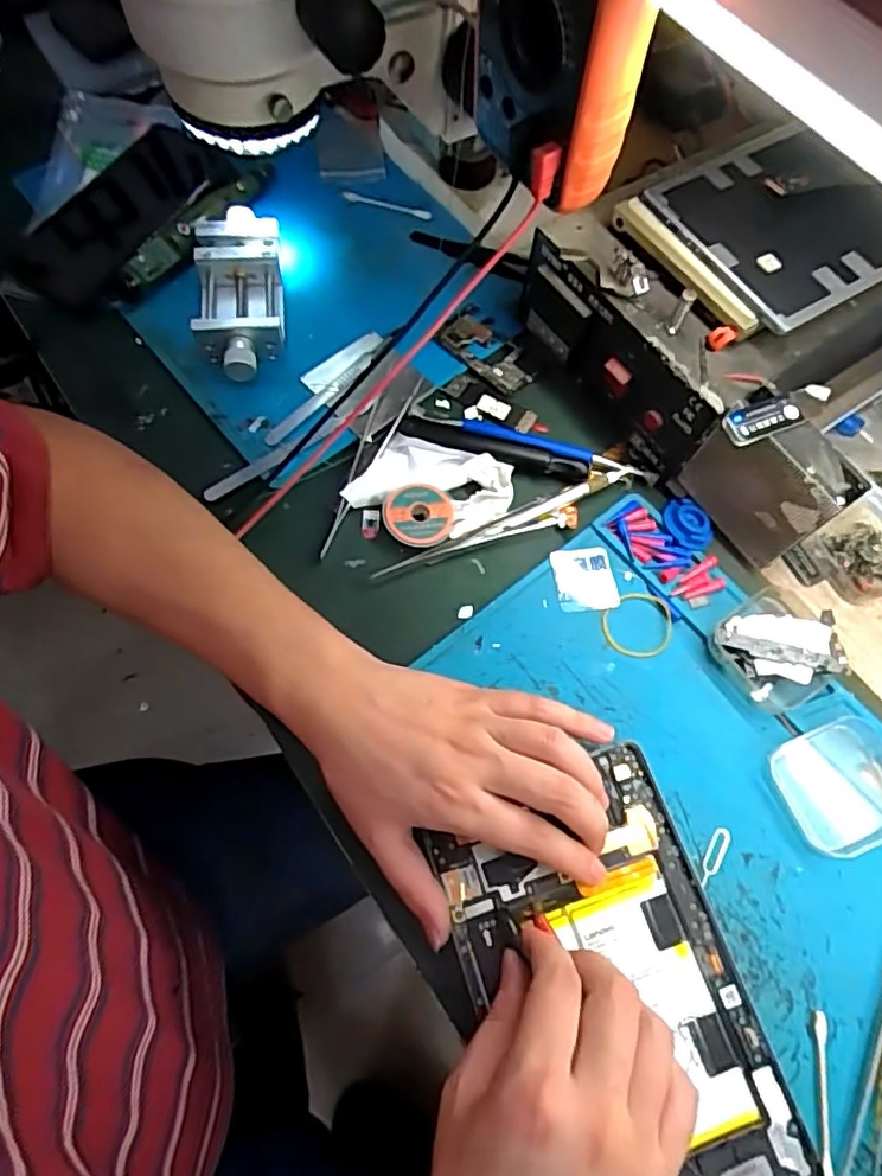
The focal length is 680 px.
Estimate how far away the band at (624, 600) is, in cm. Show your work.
Edges: (601, 626), (673, 626)
Physical size ≈ 4.4 cm
Size in pixels = 673 - 601 = 72 px
Depth = focal length · physical size / size in pixels = 680 · 4.4 / 72 = 41.6 cm
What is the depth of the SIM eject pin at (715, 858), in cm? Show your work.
Edges: (726, 828), (701, 886)
Physical size ≈ 3.4 cm
Size in pixels = √((726 - 701)² + (886 - 828)²) = 63 px
Depth = focal length · physical size / size in pixels = 680 · 3.4 / 63 = 36.7 cm
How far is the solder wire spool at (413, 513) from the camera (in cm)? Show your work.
Edges: (382, 517), (454, 517)
Physical size ≈ 4.5 cm
Size in pixels = 454 - 382 = 72 px
Depth = focal length · physical size / size in pixels = 680 · 4.5 / 72 = 42.5 cm
